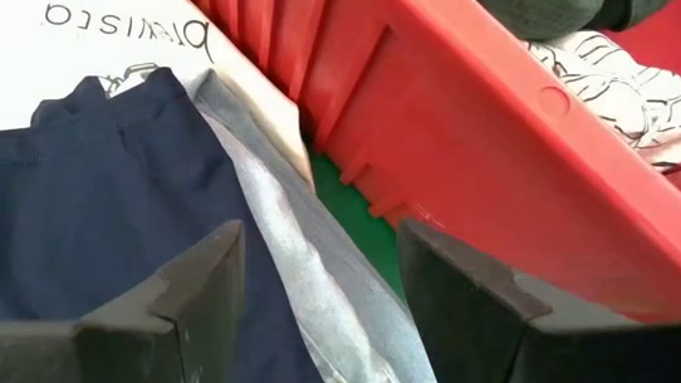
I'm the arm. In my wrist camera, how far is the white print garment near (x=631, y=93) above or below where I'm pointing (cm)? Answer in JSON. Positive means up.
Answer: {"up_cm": 1.7}
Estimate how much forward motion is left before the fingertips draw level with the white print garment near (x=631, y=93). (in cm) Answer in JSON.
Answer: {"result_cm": 15.6}
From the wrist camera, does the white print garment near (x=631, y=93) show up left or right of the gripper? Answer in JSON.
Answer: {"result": "right"}
